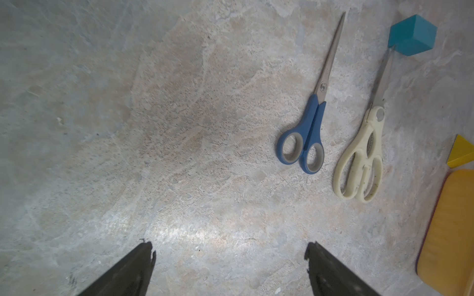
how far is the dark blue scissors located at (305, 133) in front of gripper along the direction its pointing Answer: approx. 10.7 cm
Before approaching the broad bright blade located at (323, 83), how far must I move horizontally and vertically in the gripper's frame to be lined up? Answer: 10.2 cm to the right / 7.1 cm up
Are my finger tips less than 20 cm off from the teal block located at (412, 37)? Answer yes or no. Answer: no
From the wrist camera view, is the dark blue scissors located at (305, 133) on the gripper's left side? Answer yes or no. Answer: no
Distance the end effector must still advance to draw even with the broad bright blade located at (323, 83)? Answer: approx. 13.4 cm
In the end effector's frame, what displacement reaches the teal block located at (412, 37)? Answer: 21.7 cm to the right / 11.6 cm up / 17.4 cm forward
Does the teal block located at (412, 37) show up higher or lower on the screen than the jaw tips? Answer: higher
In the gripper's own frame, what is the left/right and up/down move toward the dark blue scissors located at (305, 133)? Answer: 8.0 cm to the right / 2.7 cm up
